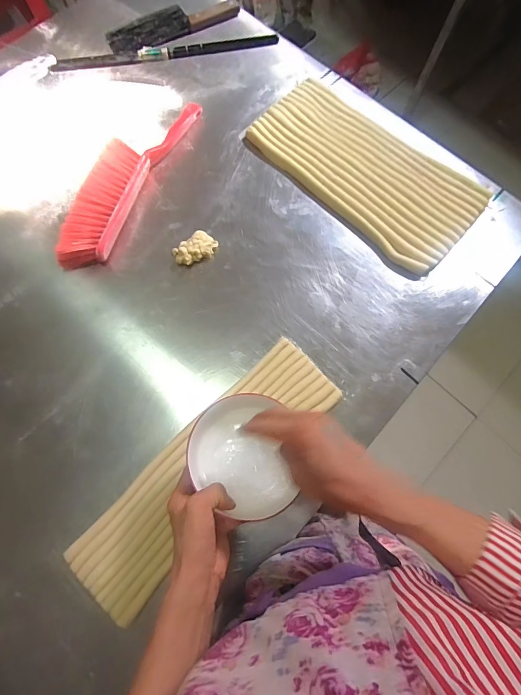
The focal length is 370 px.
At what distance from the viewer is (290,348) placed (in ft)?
1.894

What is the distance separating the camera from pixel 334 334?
0.610 m

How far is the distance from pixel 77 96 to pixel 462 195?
30.74 inches

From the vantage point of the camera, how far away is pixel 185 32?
2.584 ft

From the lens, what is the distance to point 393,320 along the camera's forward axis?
2.030ft

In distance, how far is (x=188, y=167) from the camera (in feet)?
2.298

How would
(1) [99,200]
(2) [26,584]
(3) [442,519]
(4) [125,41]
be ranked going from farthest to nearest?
(4) [125,41] → (1) [99,200] → (2) [26,584] → (3) [442,519]

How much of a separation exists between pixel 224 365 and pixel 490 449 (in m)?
1.252

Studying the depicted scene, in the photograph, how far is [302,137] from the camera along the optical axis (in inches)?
27.64

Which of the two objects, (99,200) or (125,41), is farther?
(125,41)

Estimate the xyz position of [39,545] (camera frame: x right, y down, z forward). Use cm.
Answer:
(-30.4, 27.3, 50.5)

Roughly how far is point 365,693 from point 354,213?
645mm

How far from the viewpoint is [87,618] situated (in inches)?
19.04

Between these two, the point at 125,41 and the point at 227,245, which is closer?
the point at 227,245

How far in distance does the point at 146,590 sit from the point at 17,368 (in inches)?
15.07

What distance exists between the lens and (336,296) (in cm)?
63.0

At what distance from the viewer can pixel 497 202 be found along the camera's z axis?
2.343ft

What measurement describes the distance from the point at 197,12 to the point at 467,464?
155.7cm

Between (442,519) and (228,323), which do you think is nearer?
(442,519)

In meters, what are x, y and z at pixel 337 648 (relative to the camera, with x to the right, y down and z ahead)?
(0.045, 0.178, 0.217)

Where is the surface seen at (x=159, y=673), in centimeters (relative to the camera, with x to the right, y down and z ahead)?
(-8.4, 27.1, 30.5)

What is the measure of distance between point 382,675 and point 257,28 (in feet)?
3.571

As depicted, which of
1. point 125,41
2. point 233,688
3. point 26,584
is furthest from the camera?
point 125,41
